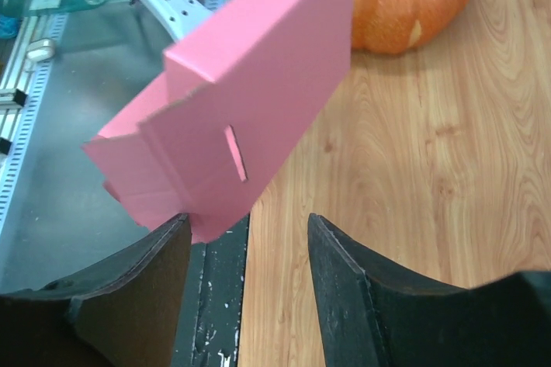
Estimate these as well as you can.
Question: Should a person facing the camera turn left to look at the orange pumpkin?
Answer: yes

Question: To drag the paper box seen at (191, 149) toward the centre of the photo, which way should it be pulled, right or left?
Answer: right

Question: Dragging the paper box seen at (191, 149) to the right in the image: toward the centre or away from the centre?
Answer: toward the centre

